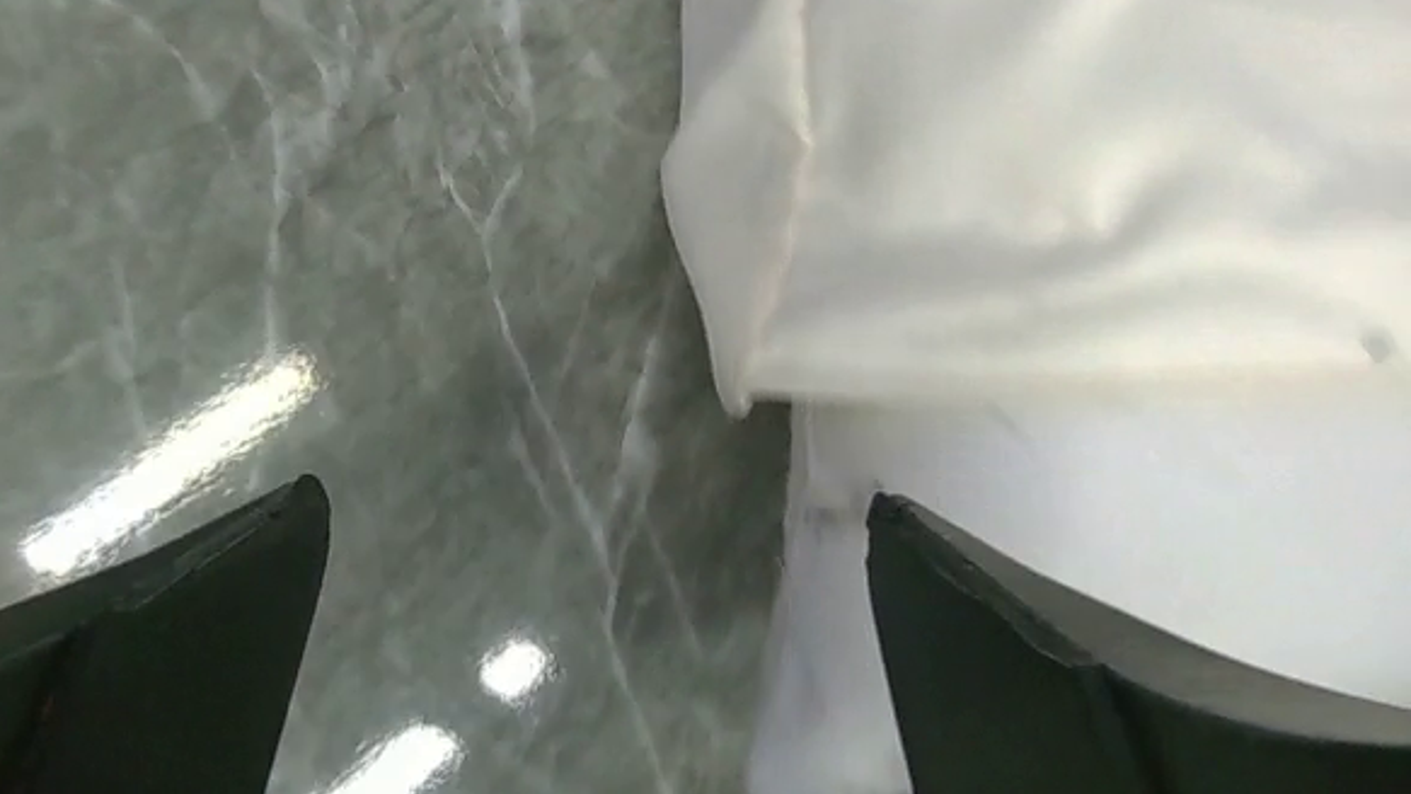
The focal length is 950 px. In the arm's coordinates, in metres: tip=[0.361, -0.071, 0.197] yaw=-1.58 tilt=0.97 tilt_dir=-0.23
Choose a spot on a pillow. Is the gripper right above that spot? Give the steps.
Pillow: pixel (1037, 168)
Spot straight below the gripper: (456, 477)
Error right in the picture: about 0.110 m
Error up in the picture: about 0.074 m
Picture right, in the arm's axes = (cos(yaw), sin(yaw)) = (cos(-1.58), sin(-1.58)) = (-0.009, -1.000)
Picture up, in the arm's axes = (-sin(yaw), cos(yaw)) = (1.000, -0.009)
Move = error right * picture right + error up * picture up = 0.110 * (-0.009, -1.000) + 0.074 * (1.000, -0.009) = (0.073, -0.111) m
Target = tip + move = (0.361, -0.071) + (0.073, -0.111) = (0.434, -0.182) m
Length of the move = sqrt(0.073^2 + (-0.111)^2) = 0.133 m
Lined up (within 0.02 m)? 0.133 >= 0.02, so no
